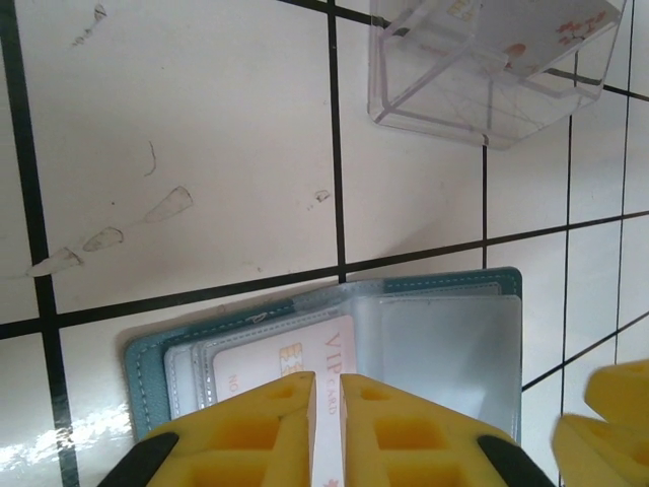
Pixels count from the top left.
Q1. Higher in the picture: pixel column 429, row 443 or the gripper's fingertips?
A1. the gripper's fingertips

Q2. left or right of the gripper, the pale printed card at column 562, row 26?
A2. right

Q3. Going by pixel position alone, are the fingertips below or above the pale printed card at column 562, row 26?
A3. below

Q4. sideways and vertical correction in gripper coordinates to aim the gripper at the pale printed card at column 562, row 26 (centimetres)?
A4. right by 10.0, then up by 8.1

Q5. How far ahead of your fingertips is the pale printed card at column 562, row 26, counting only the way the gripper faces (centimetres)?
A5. 12.6

